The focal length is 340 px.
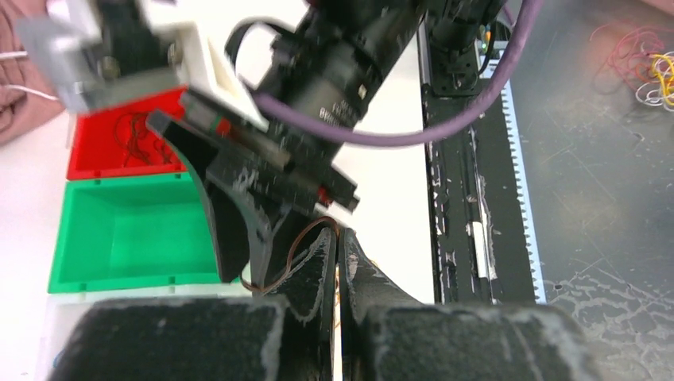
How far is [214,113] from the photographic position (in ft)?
0.49

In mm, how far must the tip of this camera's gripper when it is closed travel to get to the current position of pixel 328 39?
95

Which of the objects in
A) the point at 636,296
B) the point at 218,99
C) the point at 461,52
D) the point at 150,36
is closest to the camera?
the point at 150,36

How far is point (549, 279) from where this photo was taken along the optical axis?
0.42 meters

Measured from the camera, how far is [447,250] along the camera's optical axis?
43.3 centimetres

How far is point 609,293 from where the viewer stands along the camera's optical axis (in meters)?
0.42

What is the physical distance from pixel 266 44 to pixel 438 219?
0.36m

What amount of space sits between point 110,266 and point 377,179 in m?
0.35

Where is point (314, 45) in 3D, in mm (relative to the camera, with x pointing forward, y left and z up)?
(170, 14, 72)

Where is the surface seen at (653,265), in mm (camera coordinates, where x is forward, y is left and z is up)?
(428, -392, -93)

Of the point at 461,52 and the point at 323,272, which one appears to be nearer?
the point at 323,272

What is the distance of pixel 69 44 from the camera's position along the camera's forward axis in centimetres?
9.5

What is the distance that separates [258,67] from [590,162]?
0.49 m

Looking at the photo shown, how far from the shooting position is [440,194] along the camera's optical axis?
0.46 meters

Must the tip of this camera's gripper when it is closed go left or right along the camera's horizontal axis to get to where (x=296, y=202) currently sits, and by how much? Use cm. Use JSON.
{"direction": "left", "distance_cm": 1.9}

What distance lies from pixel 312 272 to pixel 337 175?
0.09 metres

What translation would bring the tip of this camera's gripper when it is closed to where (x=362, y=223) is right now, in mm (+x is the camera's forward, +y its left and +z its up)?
(294, -27, -22)

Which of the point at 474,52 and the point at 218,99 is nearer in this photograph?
the point at 218,99

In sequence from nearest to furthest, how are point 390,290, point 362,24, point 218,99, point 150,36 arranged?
point 390,290 → point 150,36 → point 218,99 → point 362,24

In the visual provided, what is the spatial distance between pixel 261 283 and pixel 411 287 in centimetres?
27.6

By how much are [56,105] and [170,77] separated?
19.71 inches

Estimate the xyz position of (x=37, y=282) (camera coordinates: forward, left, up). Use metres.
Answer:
(0.417, 0.374, -0.112)

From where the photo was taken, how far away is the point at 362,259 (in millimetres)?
105

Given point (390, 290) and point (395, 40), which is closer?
point (390, 290)

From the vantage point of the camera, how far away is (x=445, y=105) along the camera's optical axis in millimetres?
493

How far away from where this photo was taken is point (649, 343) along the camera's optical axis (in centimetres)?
40.1

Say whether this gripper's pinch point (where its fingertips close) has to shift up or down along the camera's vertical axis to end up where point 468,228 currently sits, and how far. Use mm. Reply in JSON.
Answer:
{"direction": "down", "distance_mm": 29}
